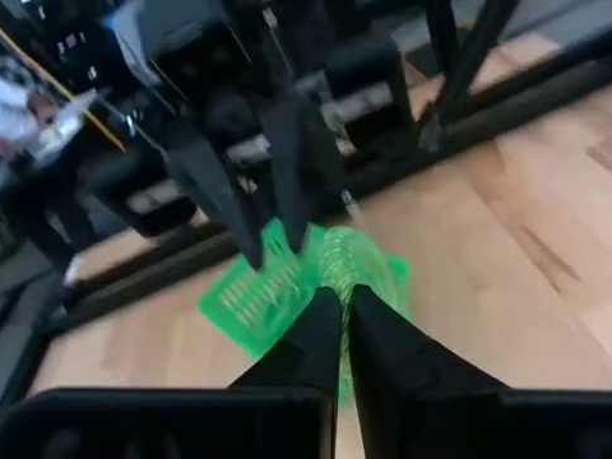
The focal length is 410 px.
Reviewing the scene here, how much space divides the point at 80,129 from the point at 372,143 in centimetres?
186.5

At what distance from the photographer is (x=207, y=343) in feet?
1.289

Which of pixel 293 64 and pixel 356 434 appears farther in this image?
pixel 356 434

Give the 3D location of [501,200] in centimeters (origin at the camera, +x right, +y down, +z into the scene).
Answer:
(16.9, -2.5, 35.5)

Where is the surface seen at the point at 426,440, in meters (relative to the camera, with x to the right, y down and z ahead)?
(0.016, 0.028, 0.055)

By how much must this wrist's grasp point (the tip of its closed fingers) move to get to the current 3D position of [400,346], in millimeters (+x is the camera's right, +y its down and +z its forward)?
(6, 0, -39)

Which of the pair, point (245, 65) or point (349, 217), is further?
point (349, 217)

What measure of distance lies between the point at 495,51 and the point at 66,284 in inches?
25.44

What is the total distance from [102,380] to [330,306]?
420 millimetres

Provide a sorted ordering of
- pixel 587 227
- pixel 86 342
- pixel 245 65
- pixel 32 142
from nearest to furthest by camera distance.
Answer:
pixel 245 65, pixel 587 227, pixel 86 342, pixel 32 142

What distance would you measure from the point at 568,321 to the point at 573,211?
10.0 cm

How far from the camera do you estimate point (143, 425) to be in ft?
0.112

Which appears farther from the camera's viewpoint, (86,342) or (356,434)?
(86,342)

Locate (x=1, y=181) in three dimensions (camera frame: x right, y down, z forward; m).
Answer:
(-1.189, -0.187, 1.602)

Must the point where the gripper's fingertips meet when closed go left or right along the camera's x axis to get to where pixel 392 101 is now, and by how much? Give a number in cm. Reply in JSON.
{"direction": "right", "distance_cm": 3.9}

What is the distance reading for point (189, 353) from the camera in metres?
0.394

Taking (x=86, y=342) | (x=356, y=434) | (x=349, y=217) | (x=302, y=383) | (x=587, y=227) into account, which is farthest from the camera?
(x=86, y=342)

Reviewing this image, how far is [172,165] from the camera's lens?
0.228 meters

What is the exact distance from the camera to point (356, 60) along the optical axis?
21.8 centimetres

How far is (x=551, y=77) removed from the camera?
0.417m

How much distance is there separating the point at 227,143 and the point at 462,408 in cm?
22.1

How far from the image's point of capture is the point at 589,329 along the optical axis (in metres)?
0.252

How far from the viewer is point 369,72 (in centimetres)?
22.3

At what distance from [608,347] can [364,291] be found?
0.733 ft

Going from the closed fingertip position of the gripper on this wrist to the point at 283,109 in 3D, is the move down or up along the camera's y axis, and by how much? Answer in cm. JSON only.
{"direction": "up", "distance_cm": 8.4}

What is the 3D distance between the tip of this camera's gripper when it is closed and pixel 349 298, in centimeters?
1.5

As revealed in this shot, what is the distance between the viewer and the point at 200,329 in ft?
1.350
